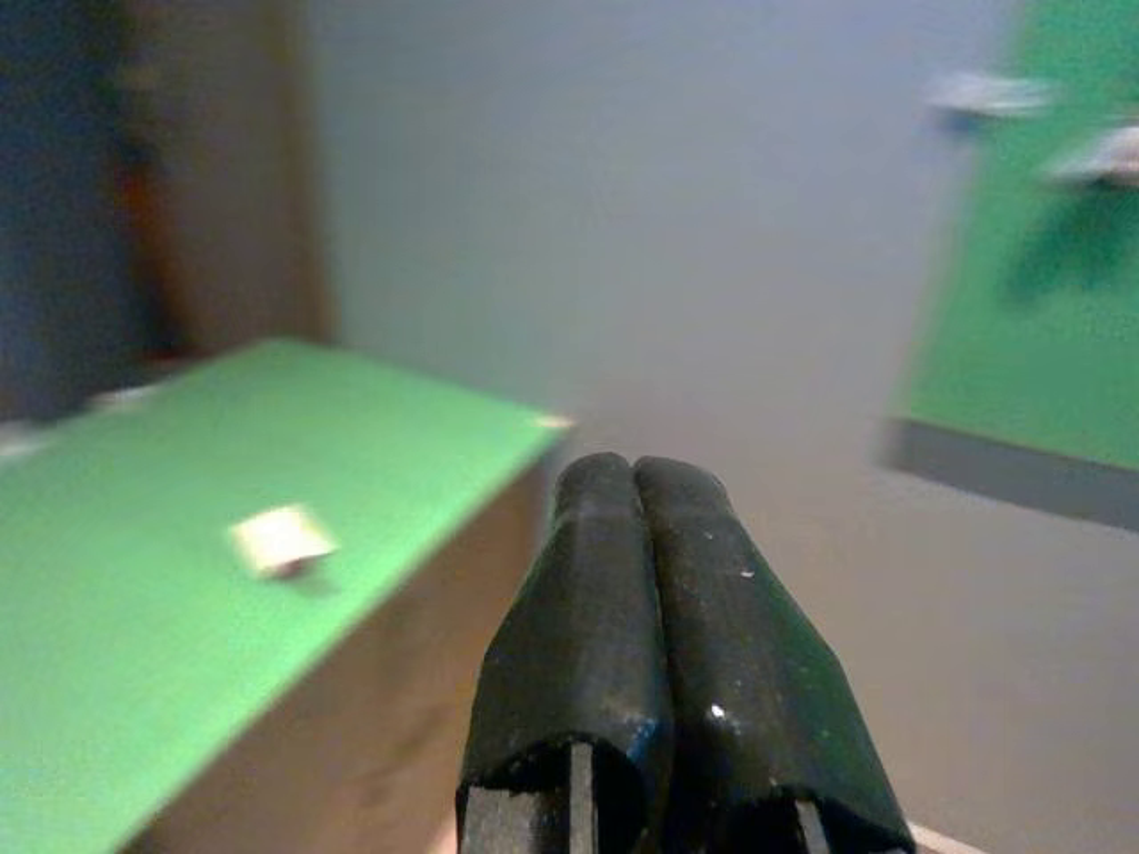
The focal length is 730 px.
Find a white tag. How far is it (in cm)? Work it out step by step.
Position in the image: (278, 541)
Edge pixels: (245, 558), (315, 523)
Span in the image = sqrt((315 - 245)^2 + (558 - 523)^2) = 78 px
True span: about 6.1 cm
Distance from the camera = focal length * true span / span in the image = 730 * 6.1 / 78 = 57.1 cm
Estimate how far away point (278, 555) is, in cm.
57.2
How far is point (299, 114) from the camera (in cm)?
89.0
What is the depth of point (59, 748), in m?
0.44
